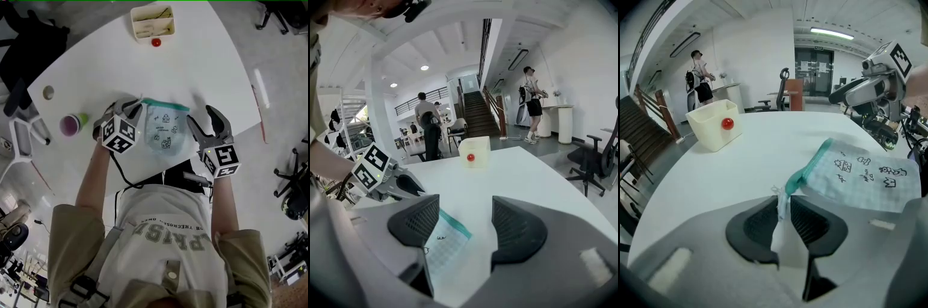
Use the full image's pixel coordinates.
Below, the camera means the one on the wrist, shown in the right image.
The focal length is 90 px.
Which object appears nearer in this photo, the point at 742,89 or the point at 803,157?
the point at 803,157

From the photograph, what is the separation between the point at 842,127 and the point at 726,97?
2.541 meters

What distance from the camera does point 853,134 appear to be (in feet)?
0.706

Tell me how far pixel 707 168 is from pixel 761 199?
0.462 feet

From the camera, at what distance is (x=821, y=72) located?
8.901 ft

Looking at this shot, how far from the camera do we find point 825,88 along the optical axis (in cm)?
313.1

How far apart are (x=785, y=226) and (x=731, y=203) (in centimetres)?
8.1

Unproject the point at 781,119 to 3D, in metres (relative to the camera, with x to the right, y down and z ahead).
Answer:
(0.028, -0.134, 0.333)

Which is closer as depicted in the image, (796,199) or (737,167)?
(796,199)

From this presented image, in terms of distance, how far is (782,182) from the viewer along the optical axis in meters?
0.136

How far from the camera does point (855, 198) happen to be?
3.02 inches

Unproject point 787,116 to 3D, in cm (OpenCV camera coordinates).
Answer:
(5.5, -15.7, 35.6)

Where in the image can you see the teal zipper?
(806, 172)

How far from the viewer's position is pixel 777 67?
59.80 inches

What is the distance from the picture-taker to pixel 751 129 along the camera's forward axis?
0.286 m

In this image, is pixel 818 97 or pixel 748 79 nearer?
pixel 748 79

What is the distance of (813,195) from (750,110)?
8.558ft

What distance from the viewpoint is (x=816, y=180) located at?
0.357 feet
